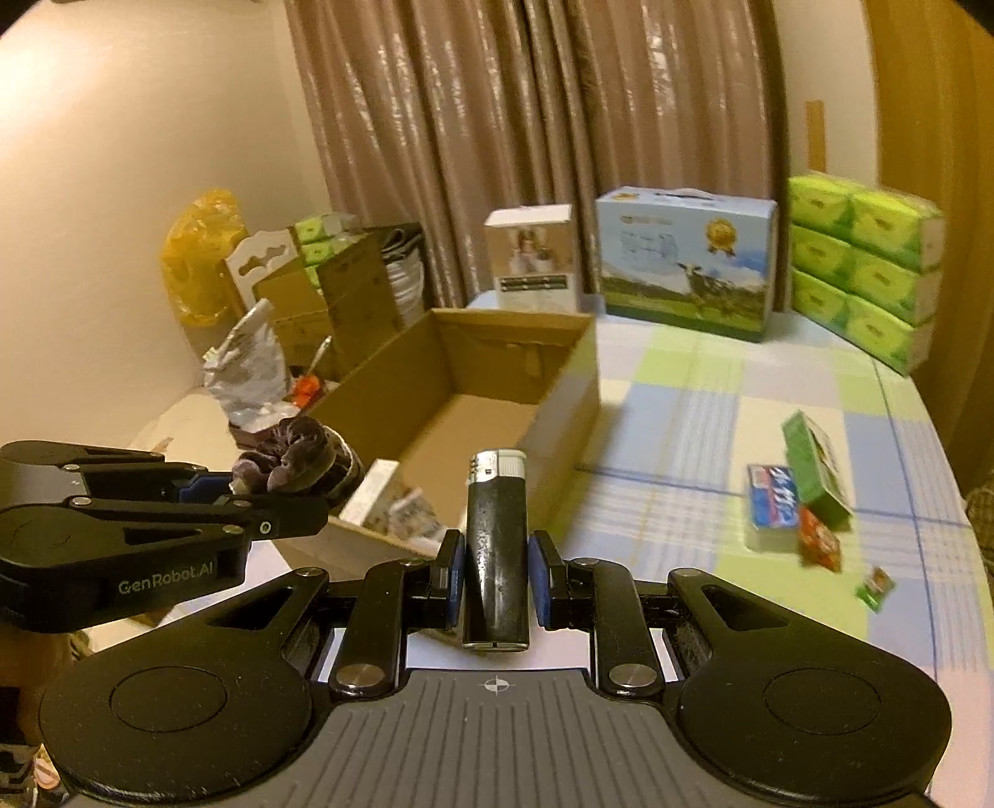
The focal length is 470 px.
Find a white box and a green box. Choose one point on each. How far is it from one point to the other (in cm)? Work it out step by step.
White box: pixel (535, 258), depth ≈ 69.4 cm
Green box: pixel (814, 467), depth ≈ 35.3 cm
Gap across the image ≈ 38.0 cm
Depth gap = 69.4 − 35.3 = 34.1 cm
Straight-line distance = √(gap across the image² + depth gap²) = √(38.0² + 34.1²) = 51.1 cm
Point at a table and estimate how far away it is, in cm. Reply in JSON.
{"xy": [702, 398], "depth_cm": 54.7}
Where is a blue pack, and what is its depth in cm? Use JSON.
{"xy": [771, 501], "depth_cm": 36.4}
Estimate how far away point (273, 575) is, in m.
0.422
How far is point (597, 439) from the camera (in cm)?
52.3
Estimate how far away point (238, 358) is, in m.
1.118
